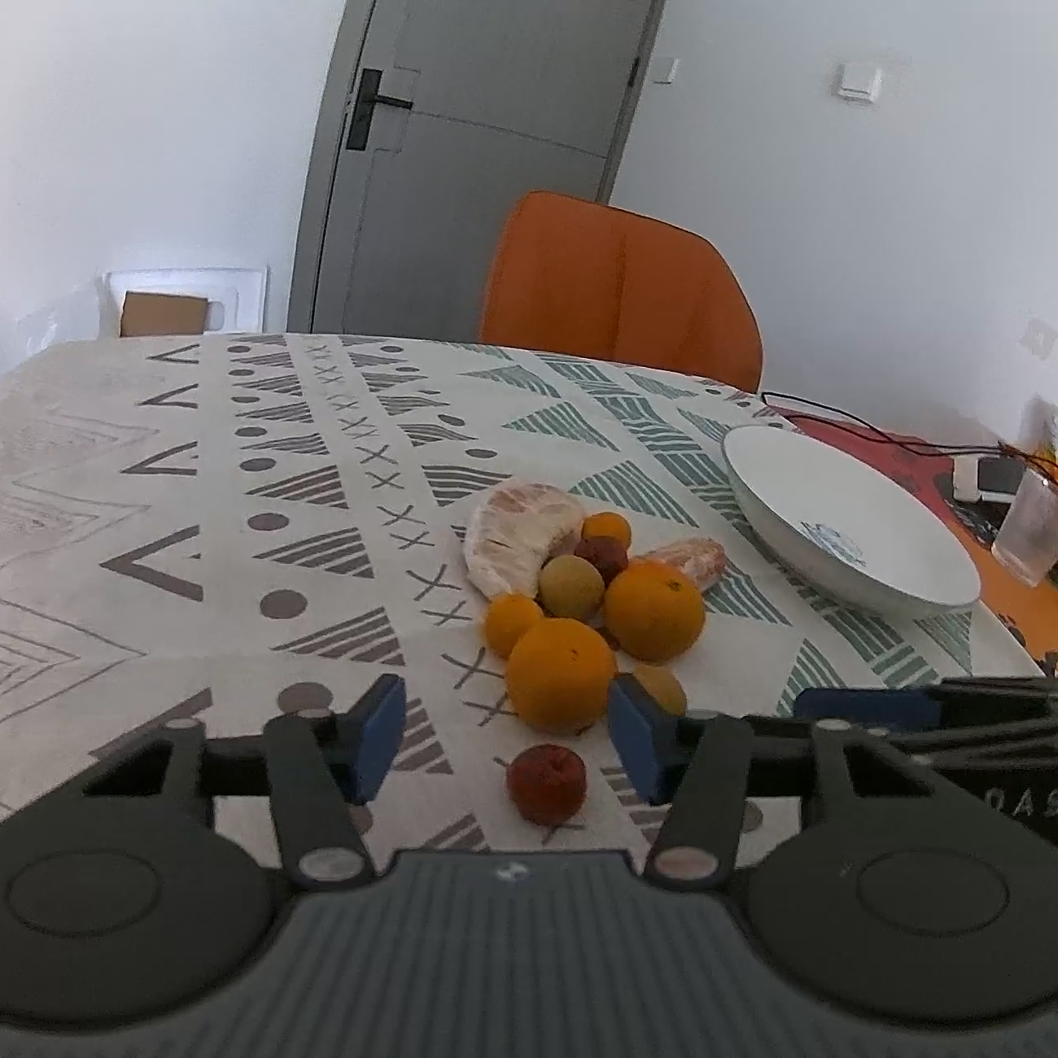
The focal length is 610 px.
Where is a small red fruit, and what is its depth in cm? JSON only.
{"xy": [547, 784], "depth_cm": 16.7}
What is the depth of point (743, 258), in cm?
118.7
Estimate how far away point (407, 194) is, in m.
1.435
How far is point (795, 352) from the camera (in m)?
1.095
